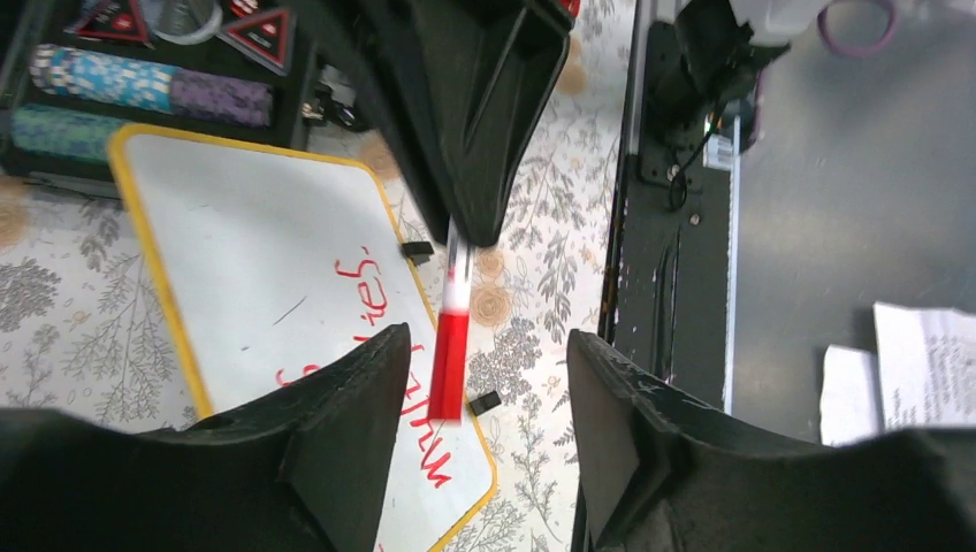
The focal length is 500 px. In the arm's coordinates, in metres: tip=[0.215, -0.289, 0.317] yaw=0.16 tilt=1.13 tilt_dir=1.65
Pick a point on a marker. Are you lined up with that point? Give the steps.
Marker: at (445, 407)
Going straight down, the gripper lands at: (472, 352)
Offset right in the image ≈ -0.008 m
Offset up in the image ≈ -0.019 m
Image right, in the arm's axes = (cos(yaw), sin(yaw)) = (cos(0.16), sin(0.16)) = (0.987, 0.159)
Image up, in the arm's axes = (-sin(yaw), cos(yaw)) = (-0.159, 0.987)
Move = offset right · image right + offset up · image up = -0.008 · (0.987, 0.159) + (-0.019) · (-0.159, 0.987) = (-0.005, -0.020) m
Target = tip + move = (0.215, -0.289) + (-0.005, -0.020) = (0.210, -0.309) m
Distance to move = √((-0.005)² + (-0.020)²) = 0.021 m
Lined up (within 0.02 m)? 0.021 ≥ 0.02, so no
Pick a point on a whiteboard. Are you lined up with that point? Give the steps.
Whiteboard: at (286, 278)
Going straight down, the gripper lands at: (472, 352)
Offset right in the image ≈ -0.100 m
Offset up in the image ≈ 0.060 m
Image right, in the arm's axes = (cos(yaw), sin(yaw)) = (cos(0.16), sin(0.16)) = (0.987, 0.159)
Image up, in the arm's axes = (-sin(yaw), cos(yaw)) = (-0.159, 0.987)
Move = offset right · image right + offset up · image up = -0.100 · (0.987, 0.159) + 0.060 · (-0.159, 0.987) = (-0.108, 0.043) m
Target = tip + move = (0.215, -0.289) + (-0.108, 0.043) = (0.107, -0.246) m
Distance to move = √((-0.108)² + 0.043²) = 0.116 m
Lined up (within 0.02 m)? 0.116 ≥ 0.02, so no
